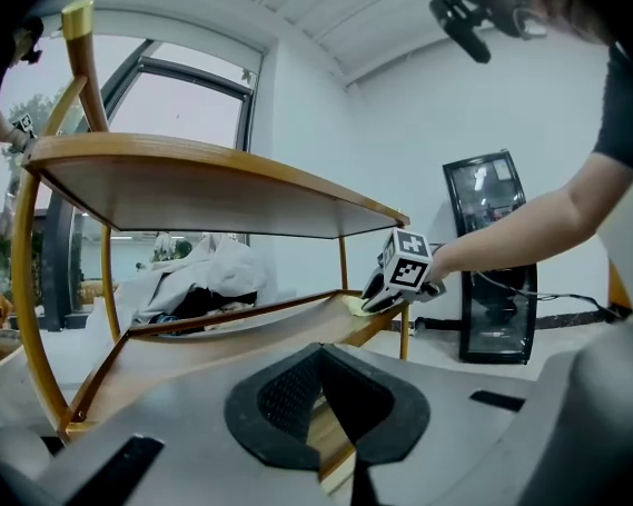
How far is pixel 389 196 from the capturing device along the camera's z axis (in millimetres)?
1292

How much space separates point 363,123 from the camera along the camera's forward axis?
1402 mm

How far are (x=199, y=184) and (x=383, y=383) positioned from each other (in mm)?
205

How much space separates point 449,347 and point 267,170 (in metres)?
1.22

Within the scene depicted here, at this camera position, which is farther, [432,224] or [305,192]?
[432,224]

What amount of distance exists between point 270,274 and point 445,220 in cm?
121.1

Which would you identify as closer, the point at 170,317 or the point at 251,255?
the point at 170,317

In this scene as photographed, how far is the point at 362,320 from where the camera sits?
0.34 metres

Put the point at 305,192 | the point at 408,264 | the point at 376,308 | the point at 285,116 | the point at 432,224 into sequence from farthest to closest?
the point at 432,224
the point at 285,116
the point at 376,308
the point at 408,264
the point at 305,192

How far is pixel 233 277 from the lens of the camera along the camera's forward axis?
504 millimetres

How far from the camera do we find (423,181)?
1.12 metres

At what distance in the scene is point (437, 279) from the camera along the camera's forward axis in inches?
10.98

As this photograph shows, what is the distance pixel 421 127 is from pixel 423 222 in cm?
81.7

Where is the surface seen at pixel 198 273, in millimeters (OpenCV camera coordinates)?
(-372, 59, 465)

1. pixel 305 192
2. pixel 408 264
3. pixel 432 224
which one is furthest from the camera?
pixel 432 224

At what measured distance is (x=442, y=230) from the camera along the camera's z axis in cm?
104.6

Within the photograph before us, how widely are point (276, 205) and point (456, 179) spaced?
3.074ft

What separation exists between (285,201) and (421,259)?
0.22 m

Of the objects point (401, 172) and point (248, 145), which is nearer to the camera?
point (248, 145)

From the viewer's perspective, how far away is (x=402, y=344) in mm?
441

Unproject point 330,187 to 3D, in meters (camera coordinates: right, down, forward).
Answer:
(0.018, -0.084, 0.209)

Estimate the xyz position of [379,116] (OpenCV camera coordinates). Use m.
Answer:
(0.589, -1.293, 1.293)

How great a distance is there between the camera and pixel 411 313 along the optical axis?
117.8 cm
